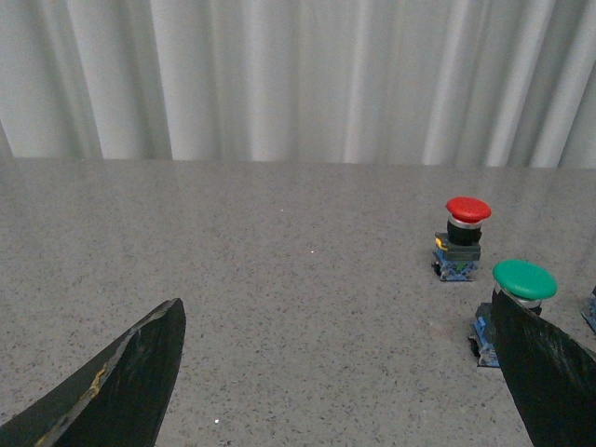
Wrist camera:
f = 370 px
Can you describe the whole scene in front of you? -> I'm looking at a speckled grey-brown surface with a pale, pleated curtain or panelled backdrop behind it. Two push-button-like parts, one with a red top and one with a green top, stand towards the right, and part of another object shows at the right edge. The dark fingers of my gripper come in from the lower left and lower right.
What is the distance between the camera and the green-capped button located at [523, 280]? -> approximately 25 centimetres
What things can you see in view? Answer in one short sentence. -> I can see a red-topped button, a green-topped button, part of another object at the right edge, a speckled surface, a pale backdrop and my dark gripper fingers.
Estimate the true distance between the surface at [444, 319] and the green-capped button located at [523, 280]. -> approximately 9 centimetres
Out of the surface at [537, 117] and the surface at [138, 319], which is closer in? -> the surface at [138, 319]
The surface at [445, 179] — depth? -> approximately 60 centimetres
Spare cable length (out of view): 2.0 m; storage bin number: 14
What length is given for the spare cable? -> 2.0 m
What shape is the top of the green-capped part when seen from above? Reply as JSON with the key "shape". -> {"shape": "round"}
